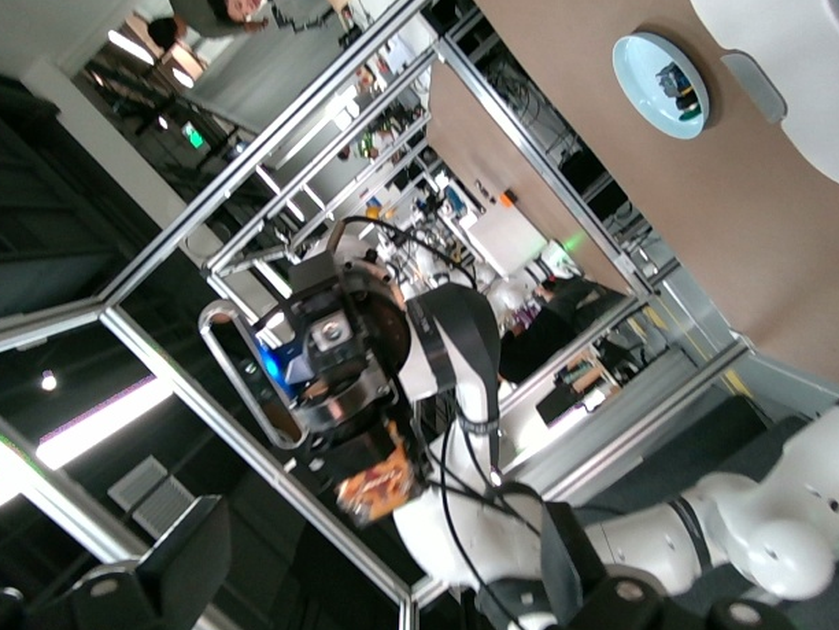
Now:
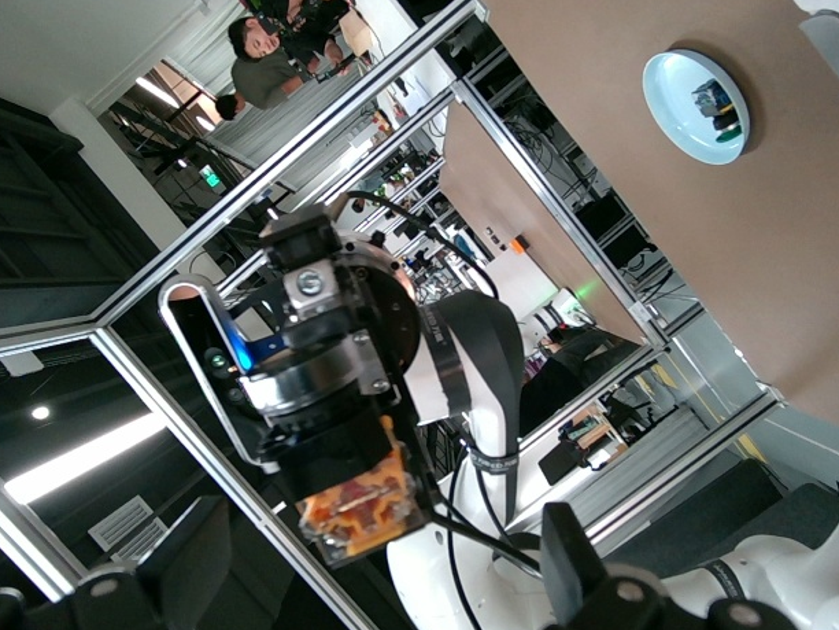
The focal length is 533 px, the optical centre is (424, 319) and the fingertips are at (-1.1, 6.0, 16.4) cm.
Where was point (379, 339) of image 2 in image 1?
[379, 351]
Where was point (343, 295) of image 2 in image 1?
[355, 337]
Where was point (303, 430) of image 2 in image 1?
[335, 439]
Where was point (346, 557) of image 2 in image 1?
[369, 521]
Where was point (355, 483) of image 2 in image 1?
[374, 471]
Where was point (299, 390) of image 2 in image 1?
[333, 416]
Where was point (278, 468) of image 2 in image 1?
[322, 465]
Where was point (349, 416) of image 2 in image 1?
[366, 427]
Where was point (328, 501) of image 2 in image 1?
[356, 484]
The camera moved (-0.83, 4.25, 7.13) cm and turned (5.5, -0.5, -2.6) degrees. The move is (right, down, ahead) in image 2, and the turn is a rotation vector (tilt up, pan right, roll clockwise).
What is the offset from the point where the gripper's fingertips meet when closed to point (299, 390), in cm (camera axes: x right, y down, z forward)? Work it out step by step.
Same point in image 1: (333, 416)
Lens distortion: small
With the camera's turn undone = (333, 416) rotated by (-5.5, 0.5, 2.6) degrees = (330, 466)
Shift in y = 466 − 390 = 76 px
Pixels from centre = 466 − 319 = 147 px
Depth = (focal length × move down − pixels from centre × move ahead) / shift = (533 × 4.25 − 147 × 7.13) / 76 = (2265.25 − 1048.11) / 76 = 1217.14 / 76 = 16.0 cm
Right of the camera = (x − centre x) × depth / focal length = (299 − 424) × 16.0 / 533 = -3.8 cm
Down from the camera = (y − centre y) × depth / focal length = (390 − 319) × 16.0 / 533 = 2.1 cm
From the fingertips = (right, down, depth) − fingertips = (-3.8, 2.1, 16.0) − (-1.1, 6.0, 16.4) = (-2.7, -3.9, -0.4) cm
Would closing now pinch that exact spot? no
